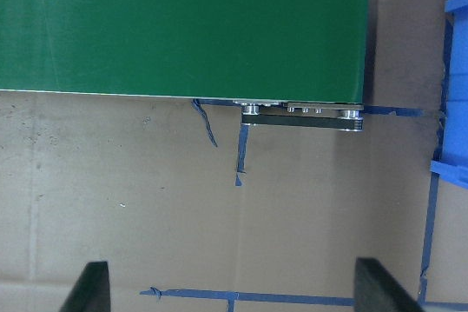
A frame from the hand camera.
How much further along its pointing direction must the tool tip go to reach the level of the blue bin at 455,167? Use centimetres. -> 28.3 centimetres.
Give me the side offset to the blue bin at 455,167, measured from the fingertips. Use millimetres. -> From here, 268 millimetres to the right.
